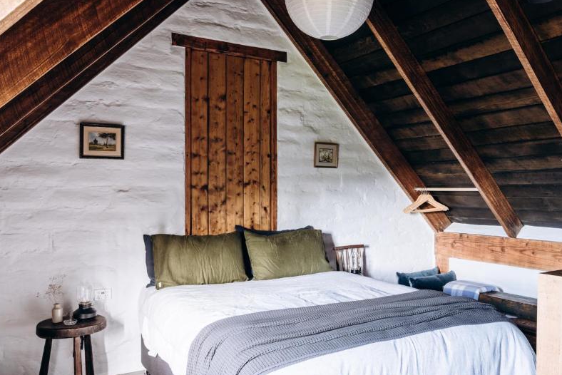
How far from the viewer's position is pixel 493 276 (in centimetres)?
453

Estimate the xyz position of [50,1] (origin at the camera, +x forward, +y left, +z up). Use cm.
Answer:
(105, 48, 39)

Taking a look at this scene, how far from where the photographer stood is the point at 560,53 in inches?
111

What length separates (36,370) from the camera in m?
3.25

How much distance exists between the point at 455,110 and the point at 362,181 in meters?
1.21

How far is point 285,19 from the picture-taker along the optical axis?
408 cm

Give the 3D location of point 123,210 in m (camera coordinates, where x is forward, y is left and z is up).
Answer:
(3.54, 1.13, -0.17)

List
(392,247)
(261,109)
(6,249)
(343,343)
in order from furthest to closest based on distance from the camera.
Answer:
(392,247) > (261,109) > (6,249) > (343,343)

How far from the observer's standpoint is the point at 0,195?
3.19 metres

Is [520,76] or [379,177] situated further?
[379,177]

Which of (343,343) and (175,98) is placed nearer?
(343,343)

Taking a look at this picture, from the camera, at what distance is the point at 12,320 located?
126 inches

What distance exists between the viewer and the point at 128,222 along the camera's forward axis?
3559 millimetres

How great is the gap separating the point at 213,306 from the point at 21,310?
4.61 ft

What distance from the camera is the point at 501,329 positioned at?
247cm

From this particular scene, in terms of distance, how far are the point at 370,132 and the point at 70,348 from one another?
302 centimetres

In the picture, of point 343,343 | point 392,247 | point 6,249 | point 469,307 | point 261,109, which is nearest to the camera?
point 343,343

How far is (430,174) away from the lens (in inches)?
183

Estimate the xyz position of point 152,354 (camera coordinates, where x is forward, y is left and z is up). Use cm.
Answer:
(302, 78, -103)

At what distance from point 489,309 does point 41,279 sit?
2810 millimetres

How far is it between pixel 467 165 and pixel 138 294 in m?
2.72

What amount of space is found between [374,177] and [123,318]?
259 cm

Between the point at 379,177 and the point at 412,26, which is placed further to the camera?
the point at 379,177
